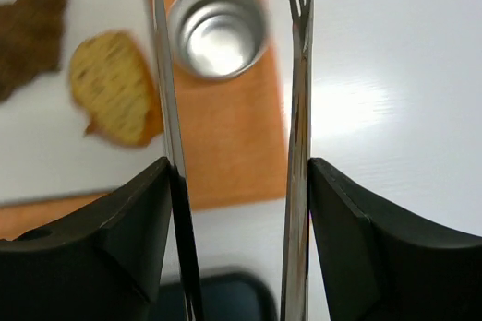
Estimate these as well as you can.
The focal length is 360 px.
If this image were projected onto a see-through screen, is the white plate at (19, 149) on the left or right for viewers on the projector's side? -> left
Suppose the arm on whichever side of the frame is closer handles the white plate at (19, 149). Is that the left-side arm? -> yes
